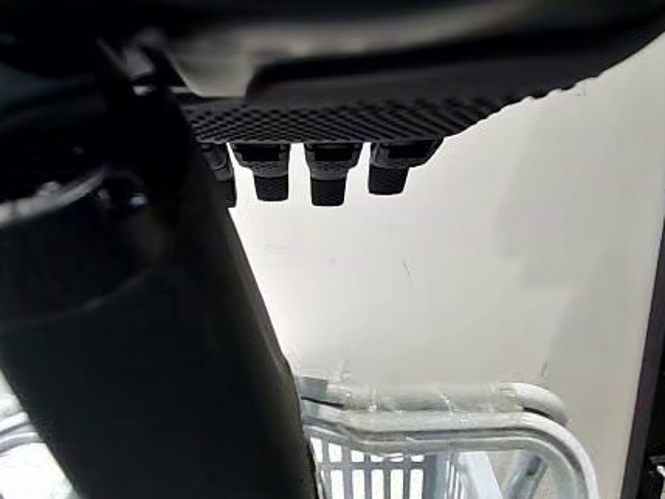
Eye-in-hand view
### Which of these is closer to the viewer: point (634, 330) or point (237, 366)?
point (237, 366)

### How much distance separates the camera from point (135, 484)?
2.6 inches

### From this vantage point, how far off is point (642, 488)?
30.0 inches

### the depth at point (375, 485)?
15.5 inches

